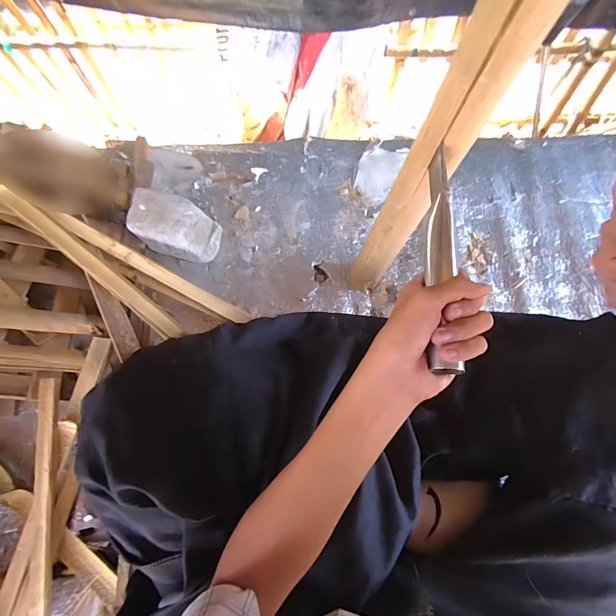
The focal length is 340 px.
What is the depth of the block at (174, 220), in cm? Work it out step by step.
Endpoints: (127, 212), (221, 240)
True size: about 18.6 cm
Size in the image = sqrt((221 - 127)^2 + (240 - 212)^2) = 98 px
Depth = focal length * true size / size in the image = 340 * 18.6 / 98 = 64.5 cm
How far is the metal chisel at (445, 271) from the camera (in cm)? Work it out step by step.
Endpoints: (433, 157), (447, 374)
True size: about 21.0 cm
Size in the image = sqrt((447 - 433)^2 + (374 - 157)^2) = 217 px
Depth = focal length * true size / size in the image = 340 * 21.0 / 217 = 32.9 cm
